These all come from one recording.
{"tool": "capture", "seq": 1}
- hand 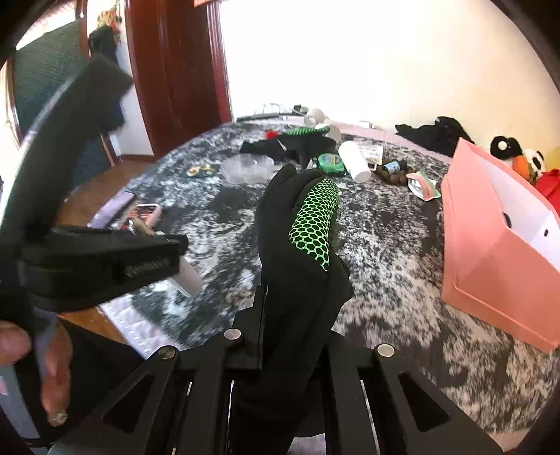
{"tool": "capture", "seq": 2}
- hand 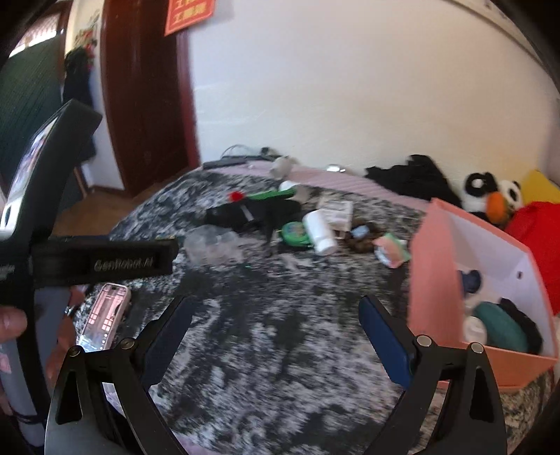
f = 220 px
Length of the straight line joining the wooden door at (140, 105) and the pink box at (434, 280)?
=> approximately 182.1cm
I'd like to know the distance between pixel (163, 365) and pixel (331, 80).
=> approximately 78.8cm
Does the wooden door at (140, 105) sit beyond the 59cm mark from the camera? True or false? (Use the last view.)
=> true
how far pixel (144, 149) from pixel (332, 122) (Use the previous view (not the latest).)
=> approximately 161.3cm
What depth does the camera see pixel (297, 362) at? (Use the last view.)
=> approximately 23.4cm
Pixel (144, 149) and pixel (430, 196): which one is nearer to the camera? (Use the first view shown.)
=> pixel (430, 196)
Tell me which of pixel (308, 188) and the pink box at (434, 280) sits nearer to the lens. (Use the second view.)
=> the pink box at (434, 280)
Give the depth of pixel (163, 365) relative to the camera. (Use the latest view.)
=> approximately 7.0cm
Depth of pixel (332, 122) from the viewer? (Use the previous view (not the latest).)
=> approximately 63.4cm
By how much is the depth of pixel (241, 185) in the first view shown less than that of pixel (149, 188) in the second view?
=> 118.3cm
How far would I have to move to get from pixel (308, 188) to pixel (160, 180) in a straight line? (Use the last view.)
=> approximately 153.7cm
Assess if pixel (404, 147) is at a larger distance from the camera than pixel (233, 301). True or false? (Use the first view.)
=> true
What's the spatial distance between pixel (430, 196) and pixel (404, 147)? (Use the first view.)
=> approximately 23.8cm
